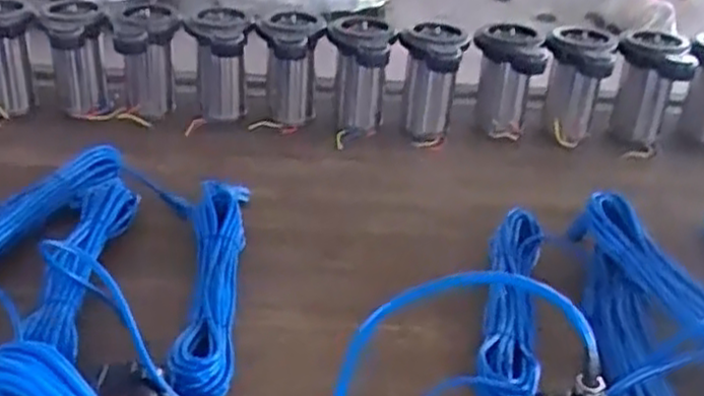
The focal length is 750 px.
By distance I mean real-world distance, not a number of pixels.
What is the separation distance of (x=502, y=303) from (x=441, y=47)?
538 millimetres

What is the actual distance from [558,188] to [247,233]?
0.523 m

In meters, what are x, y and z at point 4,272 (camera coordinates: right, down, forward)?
(-0.455, 0.098, 0.969)

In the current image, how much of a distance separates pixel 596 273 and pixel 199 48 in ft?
2.401

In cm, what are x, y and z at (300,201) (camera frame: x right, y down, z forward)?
(-8.0, 0.5, 116.2)

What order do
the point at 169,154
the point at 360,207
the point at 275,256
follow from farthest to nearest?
the point at 169,154 → the point at 360,207 → the point at 275,256

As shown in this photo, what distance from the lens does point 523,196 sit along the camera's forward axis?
118.7cm

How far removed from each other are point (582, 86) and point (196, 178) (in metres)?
0.676

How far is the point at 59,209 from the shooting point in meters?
1.004

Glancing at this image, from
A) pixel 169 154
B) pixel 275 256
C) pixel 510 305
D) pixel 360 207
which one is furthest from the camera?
pixel 169 154

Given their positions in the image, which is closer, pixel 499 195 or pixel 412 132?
pixel 499 195

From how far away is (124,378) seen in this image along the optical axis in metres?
0.700

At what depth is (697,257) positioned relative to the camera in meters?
1.174

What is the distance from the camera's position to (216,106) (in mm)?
1339

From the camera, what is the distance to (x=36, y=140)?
123.6 centimetres

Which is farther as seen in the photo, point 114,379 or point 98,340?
point 98,340

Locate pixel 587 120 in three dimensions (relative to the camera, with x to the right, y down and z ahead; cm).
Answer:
(41.8, -13.8, 135.6)

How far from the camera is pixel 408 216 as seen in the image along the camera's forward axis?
106.4cm

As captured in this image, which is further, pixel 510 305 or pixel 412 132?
pixel 412 132

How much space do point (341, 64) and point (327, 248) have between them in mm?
414

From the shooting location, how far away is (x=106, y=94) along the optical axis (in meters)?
1.317

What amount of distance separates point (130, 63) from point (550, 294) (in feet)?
3.067

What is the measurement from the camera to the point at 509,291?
33.60 inches
